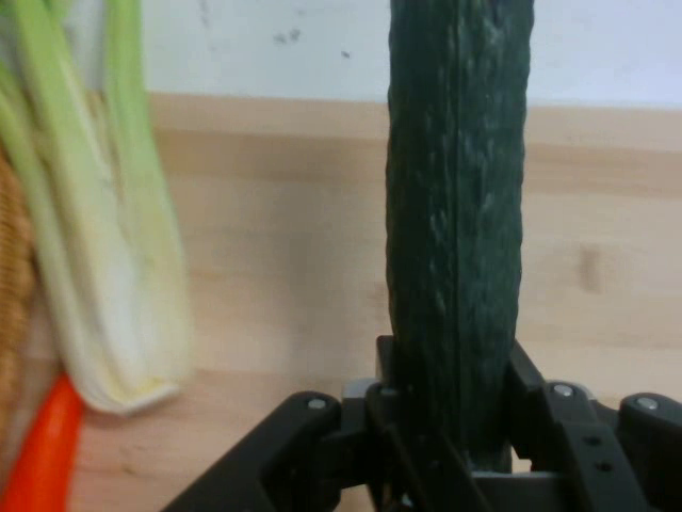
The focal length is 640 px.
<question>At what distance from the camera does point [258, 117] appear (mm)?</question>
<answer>Roughly 323mm.</answer>
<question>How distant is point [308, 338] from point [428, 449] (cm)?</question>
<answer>Roughly 19.9cm.</answer>
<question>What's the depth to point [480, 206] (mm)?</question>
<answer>Roughly 138mm.</answer>
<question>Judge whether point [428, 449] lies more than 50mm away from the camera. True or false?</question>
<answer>True.</answer>
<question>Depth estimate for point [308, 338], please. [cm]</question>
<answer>Roughly 30.4cm.</answer>
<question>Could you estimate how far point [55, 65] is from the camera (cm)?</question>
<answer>Roughly 30.9cm.</answer>
